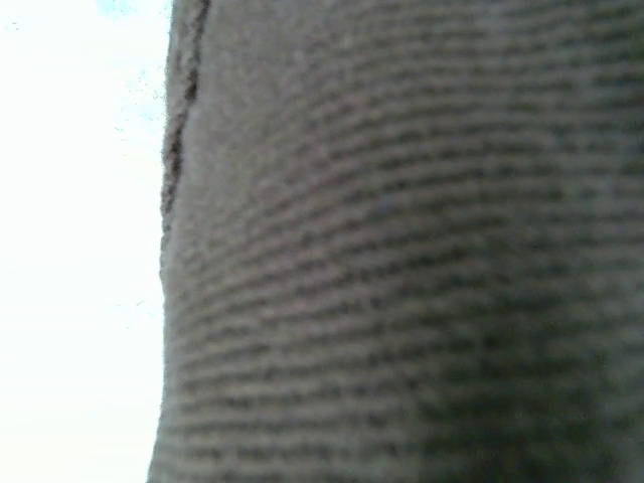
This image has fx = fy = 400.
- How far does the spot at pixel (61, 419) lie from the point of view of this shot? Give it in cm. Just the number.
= 14.5
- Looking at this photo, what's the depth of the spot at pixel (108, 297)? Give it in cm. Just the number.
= 13.6
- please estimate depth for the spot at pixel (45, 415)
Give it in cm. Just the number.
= 14.6
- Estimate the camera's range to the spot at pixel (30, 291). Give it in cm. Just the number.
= 14.3
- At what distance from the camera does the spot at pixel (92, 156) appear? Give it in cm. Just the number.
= 13.3
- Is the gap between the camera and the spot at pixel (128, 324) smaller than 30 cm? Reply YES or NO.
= YES
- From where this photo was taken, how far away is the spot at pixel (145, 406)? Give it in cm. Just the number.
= 13.6
